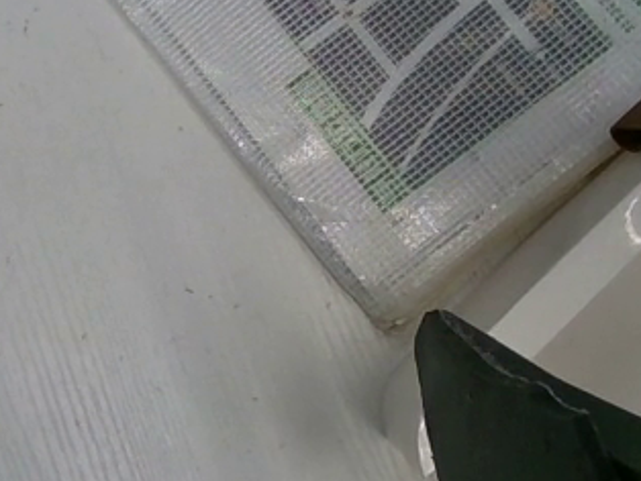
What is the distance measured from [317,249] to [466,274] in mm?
55

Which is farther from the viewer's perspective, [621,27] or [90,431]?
[621,27]

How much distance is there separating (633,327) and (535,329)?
9.5 cm

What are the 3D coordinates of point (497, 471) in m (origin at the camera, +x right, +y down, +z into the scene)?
(0.023, 0.031, 0.110)

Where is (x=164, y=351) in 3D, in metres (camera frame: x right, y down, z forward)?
(-0.058, 0.041, 0.291)

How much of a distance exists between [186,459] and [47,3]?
18.3 cm

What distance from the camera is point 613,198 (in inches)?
10.62

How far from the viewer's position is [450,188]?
11.89 inches

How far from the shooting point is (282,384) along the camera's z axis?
0.960ft

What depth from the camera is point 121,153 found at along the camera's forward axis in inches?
11.74

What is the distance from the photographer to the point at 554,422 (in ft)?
0.313

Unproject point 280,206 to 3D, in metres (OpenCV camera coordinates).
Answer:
(-0.015, -0.013, 0.299)

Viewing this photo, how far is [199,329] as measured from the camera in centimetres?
29.3

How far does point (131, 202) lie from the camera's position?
11.67 inches

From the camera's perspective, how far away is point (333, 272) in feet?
0.975

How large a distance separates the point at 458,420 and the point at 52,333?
7.94 inches

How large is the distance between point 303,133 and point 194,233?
55mm

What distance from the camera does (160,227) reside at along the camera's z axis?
0.971 feet

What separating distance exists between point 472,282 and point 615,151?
72 mm
